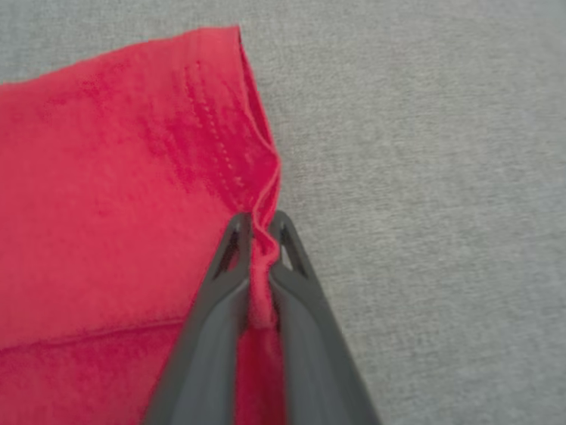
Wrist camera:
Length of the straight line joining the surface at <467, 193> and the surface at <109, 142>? roughly 13.6 cm
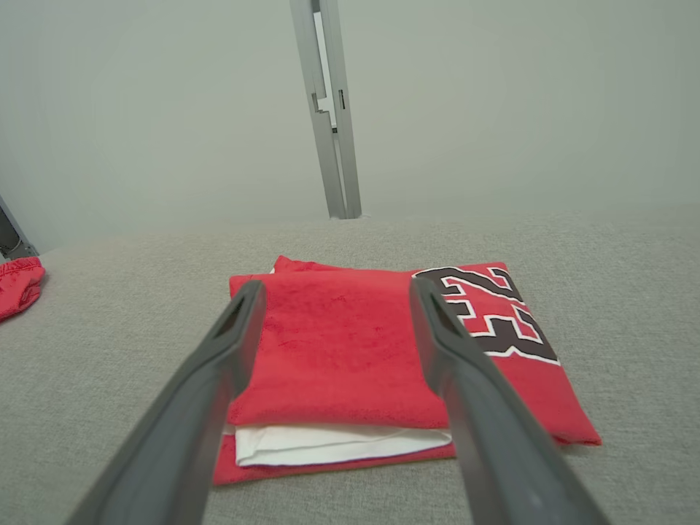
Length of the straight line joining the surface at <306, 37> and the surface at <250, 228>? roughly 40.1 cm
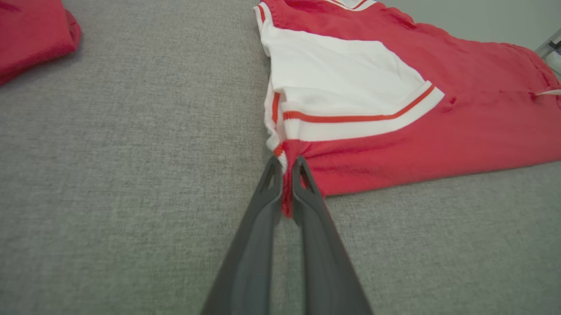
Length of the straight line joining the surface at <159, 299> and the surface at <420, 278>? roughly 12.2 cm
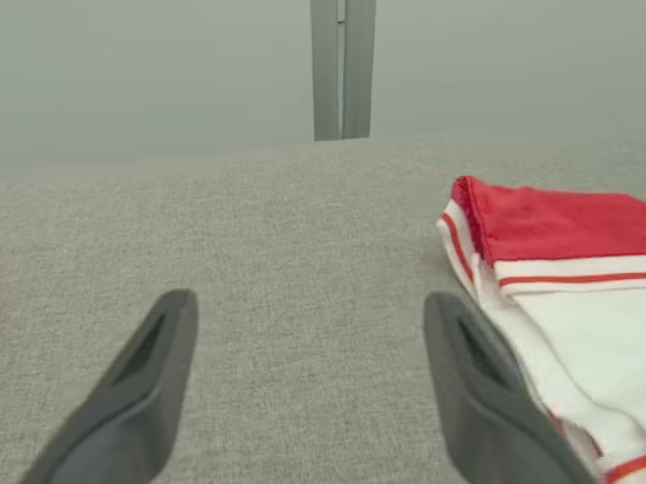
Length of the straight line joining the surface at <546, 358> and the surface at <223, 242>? roughly 17.5 cm
